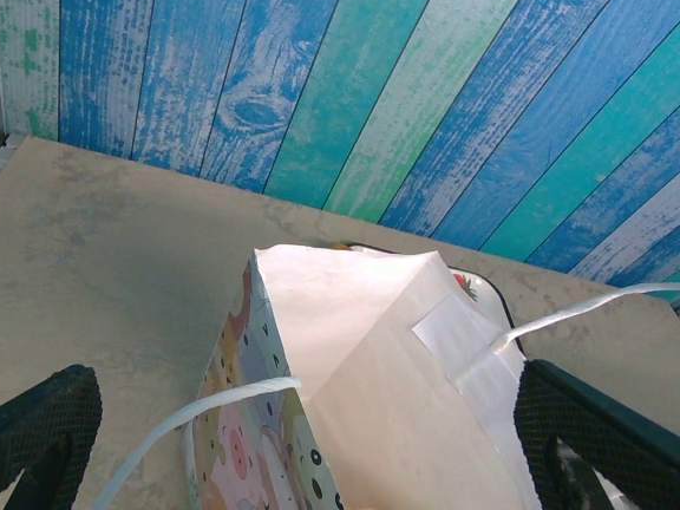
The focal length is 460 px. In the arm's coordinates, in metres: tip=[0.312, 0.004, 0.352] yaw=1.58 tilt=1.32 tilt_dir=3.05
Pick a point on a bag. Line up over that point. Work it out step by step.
Bag: at (373, 381)
Going straight down, the gripper lands: below the image
Offset right in the image ≈ 0.121 m
Offset up in the image ≈ 0.124 m
Image right, in the arm's axes = (cos(yaw), sin(yaw)) = (cos(1.58), sin(1.58)) = (-0.009, 1.000)
Image up, in the arm's axes = (-sin(yaw), cos(yaw)) = (-1.000, -0.009)
Move = offset right · image right + offset up · image up = 0.121 · (-0.009, 1.000) + 0.124 · (-1.000, -0.009) = (-0.125, 0.120) m
Goal = tip + move = (0.312, 0.004) + (-0.125, 0.120) = (0.187, 0.124) m
Length of the move = √((-0.125)² + 0.120²) = 0.173 m
Already lined up (within 0.02 m)? 0.173 ≥ 0.02, so no
